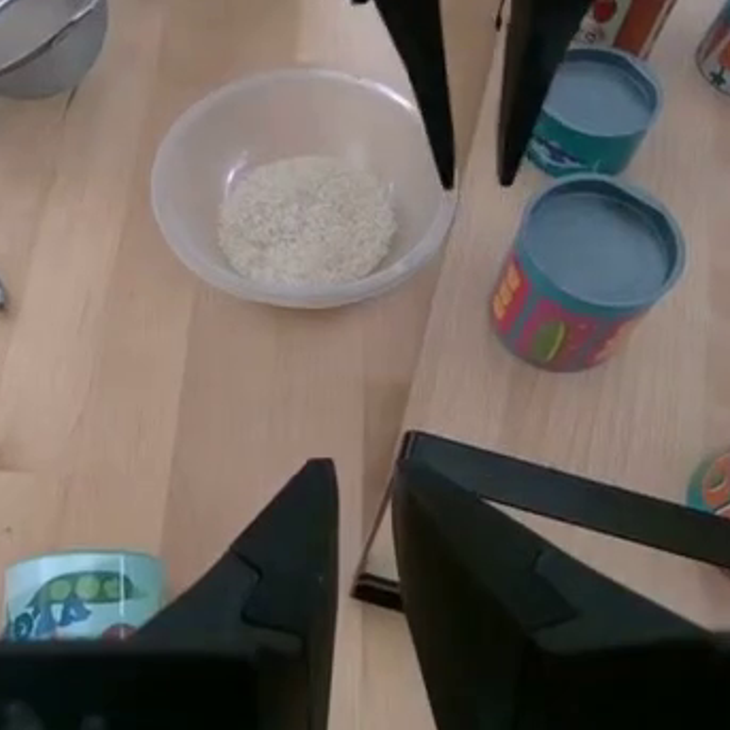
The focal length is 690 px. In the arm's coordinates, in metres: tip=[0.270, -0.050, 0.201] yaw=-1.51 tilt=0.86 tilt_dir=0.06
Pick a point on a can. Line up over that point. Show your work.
Can: pixel (601, 105)
Where the gripper would land: (329, 666)
Error right in the picture ~ 0.135 m
Error up in the picture ~ 0.251 m
Picture right, in the arm's axes = (cos(yaw), sin(yaw)) = (cos(-1.51), sin(-1.51)) = (0.061, -0.998)
Picture up, in the arm's axes = (-sin(yaw), cos(yaw)) = (0.998, 0.061)
Move = error right * picture right + error up * picture up = 0.135 * (0.061, -0.998) + 0.251 * (0.998, 0.061) = (0.259, -0.119) m
Goal = tip + move = (0.270, -0.050) + (0.259, -0.119) = (0.529, -0.169) m
Length of the move = sqrt(0.259**2 + (-0.119)**2) = 0.285 m
Lined up before the move (within 0.02 m)? 0.285 >= 0.02, so no
